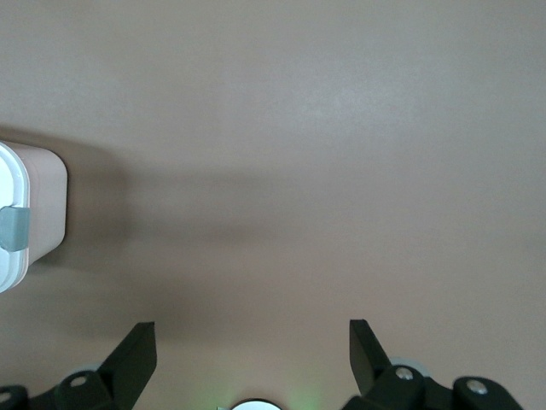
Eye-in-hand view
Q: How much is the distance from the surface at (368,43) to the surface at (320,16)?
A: Approximately 0.092 m
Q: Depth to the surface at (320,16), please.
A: Approximately 0.541 m
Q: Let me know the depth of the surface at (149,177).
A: Approximately 0.609 m
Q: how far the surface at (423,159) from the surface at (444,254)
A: Approximately 0.186 m
